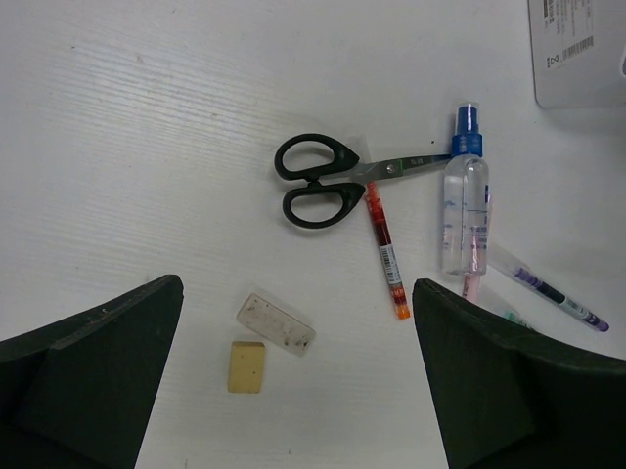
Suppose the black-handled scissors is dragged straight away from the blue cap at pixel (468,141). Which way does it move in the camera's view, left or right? Left
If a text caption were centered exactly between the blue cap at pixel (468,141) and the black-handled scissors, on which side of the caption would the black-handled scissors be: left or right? Left
